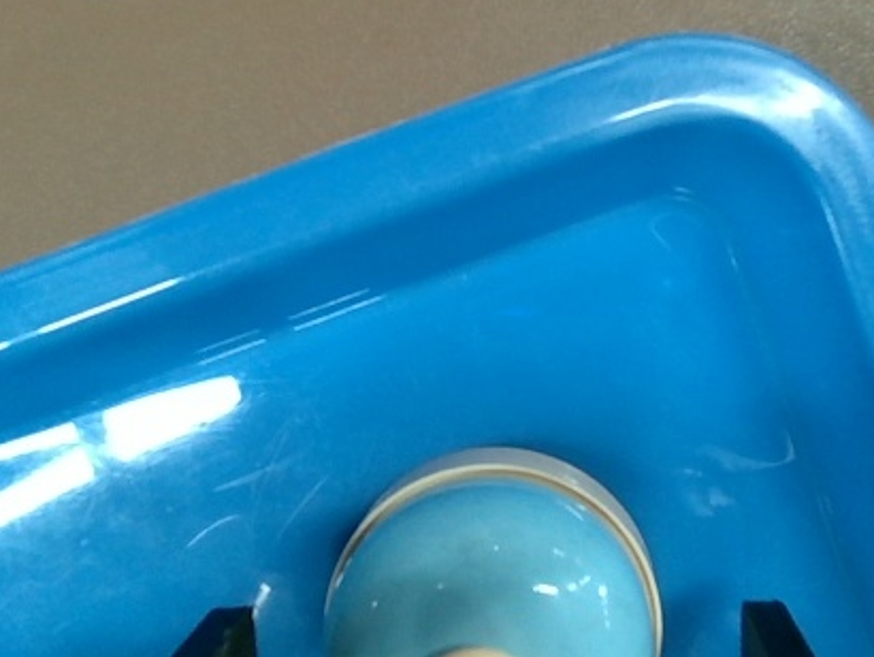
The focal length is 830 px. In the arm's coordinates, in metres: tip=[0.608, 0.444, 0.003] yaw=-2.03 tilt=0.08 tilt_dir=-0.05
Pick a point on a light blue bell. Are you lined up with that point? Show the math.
Light blue bell: pixel (506, 572)
Going straight down, the gripper lands at: (498, 619)
Gap right in the image ≈ 0.004 m
Gap up in the image ≈ 0.020 m
Image right, in the arm's axes = (cos(yaw), sin(yaw)) = (cos(-2.03), sin(-2.03)) = (-0.443, -0.896)
Image up, in the arm's axes = (-sin(yaw), cos(yaw)) = (0.896, -0.443)
Move = gap right * image right + gap up * image up = 0.004 * (-0.443, -0.896) + 0.020 * (0.896, -0.443) = (0.016, -0.012) m
Target = tip + move = (0.608, 0.444) + (0.016, -0.012) = (0.624, 0.432) m
Distance to move = sqrt(0.016^2 + (-0.012)^2) = 0.02000 m
Lined up (within 0.02 m)? 0.02000 >= 0.02, so no
